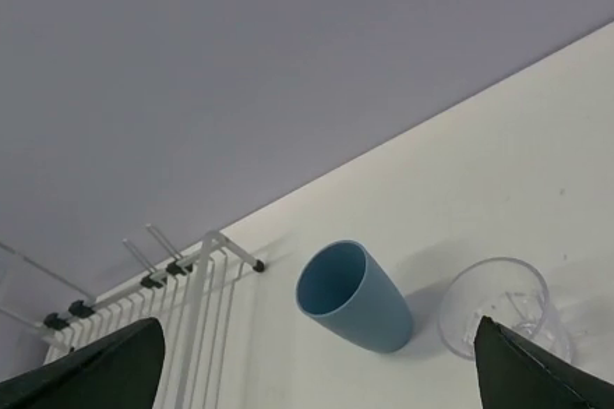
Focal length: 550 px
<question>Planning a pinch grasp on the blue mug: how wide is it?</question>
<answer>6.9 cm.</answer>
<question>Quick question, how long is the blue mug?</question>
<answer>11.9 cm.</answer>
